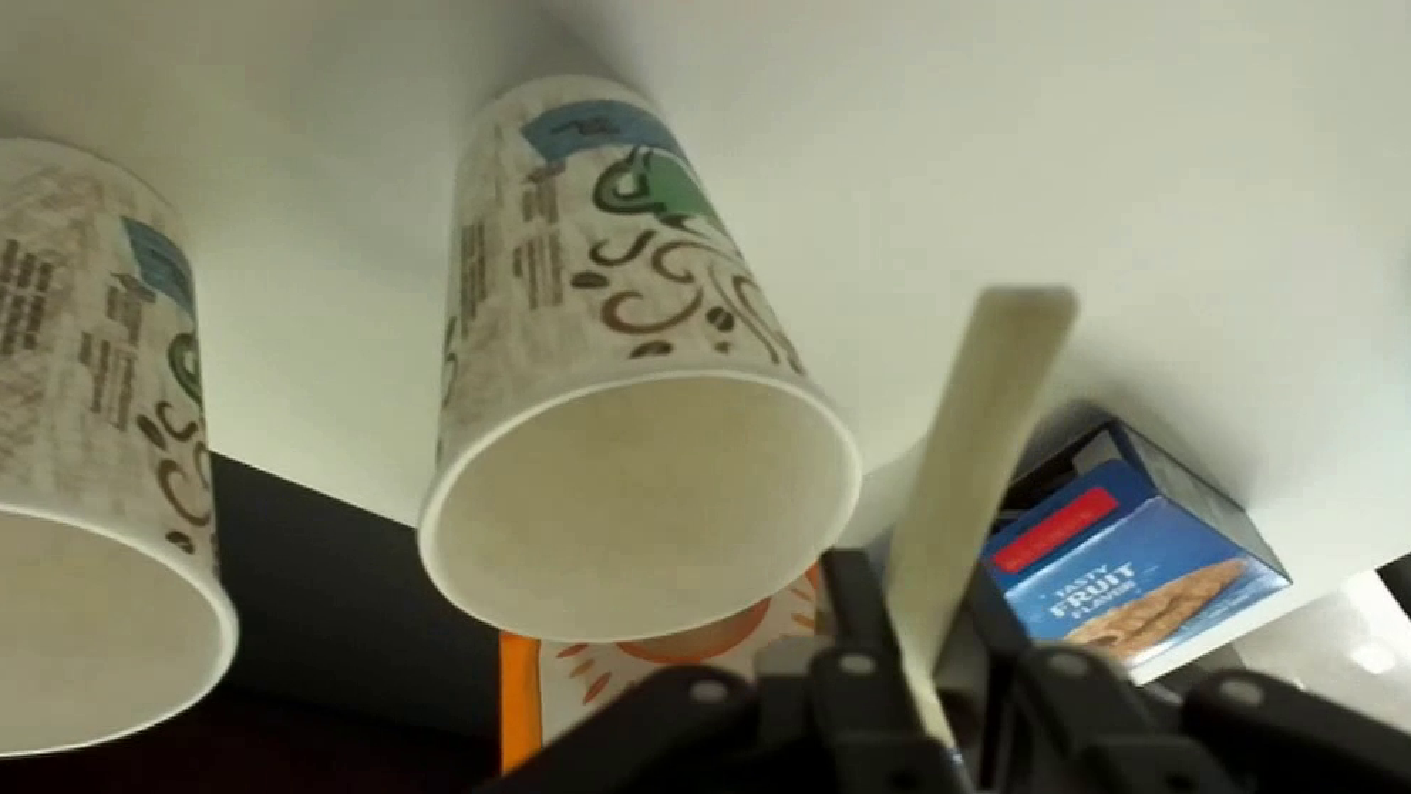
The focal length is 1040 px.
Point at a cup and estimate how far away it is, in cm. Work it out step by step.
Position in the image: (13, 625)
Opposite edges: (13, 140), (13, 753)
Size in the image = 753 - 140 = 613 px
Physical size ≈ 13.2 cm
Distance from the camera = focal length · physical size / size in the image = 1040 · 13.2 / 613 = 22.4 cm
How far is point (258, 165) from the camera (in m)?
0.246
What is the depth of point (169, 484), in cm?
19.7
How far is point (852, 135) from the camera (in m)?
0.277
